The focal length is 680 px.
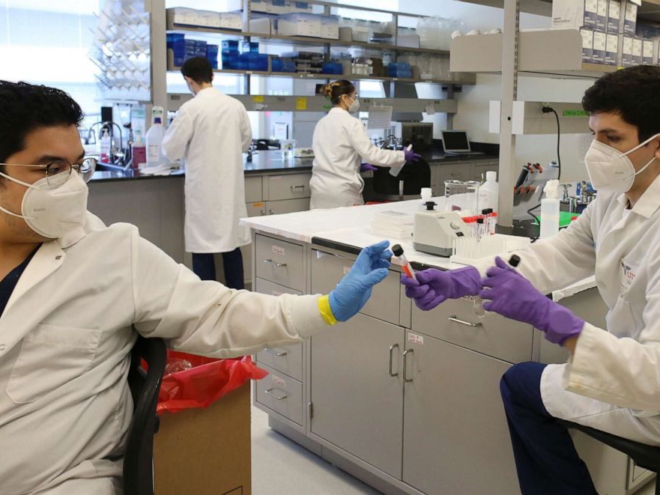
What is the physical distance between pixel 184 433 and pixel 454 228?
996 millimetres

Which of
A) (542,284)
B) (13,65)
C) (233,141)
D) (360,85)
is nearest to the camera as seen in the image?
(542,284)

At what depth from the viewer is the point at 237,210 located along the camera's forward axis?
4.20m

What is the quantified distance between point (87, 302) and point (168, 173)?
10.2 feet

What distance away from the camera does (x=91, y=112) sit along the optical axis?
5606 mm

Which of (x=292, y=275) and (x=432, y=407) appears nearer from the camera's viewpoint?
(x=432, y=407)

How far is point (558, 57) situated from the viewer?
240 cm

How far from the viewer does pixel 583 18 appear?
2397mm

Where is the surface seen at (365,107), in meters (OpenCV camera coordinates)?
(0.31, -1.23, 6.01)

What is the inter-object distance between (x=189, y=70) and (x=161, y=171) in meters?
0.67

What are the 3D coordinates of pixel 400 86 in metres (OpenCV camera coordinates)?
(0.67, -1.53, 6.46)

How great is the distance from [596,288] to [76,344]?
1.49 meters

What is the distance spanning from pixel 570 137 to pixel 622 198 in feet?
14.6

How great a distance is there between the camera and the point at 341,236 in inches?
95.5

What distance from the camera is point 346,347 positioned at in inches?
94.9

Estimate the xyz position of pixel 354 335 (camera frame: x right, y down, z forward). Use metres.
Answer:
(0.09, 0.31, 2.37)

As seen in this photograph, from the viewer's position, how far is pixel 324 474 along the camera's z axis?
2532mm

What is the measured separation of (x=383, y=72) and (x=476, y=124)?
1203 mm

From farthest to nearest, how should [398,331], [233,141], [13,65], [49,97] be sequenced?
[13,65], [233,141], [398,331], [49,97]

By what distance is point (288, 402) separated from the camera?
2.69 meters

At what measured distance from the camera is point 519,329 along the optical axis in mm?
1898

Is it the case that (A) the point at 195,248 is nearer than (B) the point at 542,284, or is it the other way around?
(B) the point at 542,284

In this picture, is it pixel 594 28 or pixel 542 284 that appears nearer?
pixel 542 284
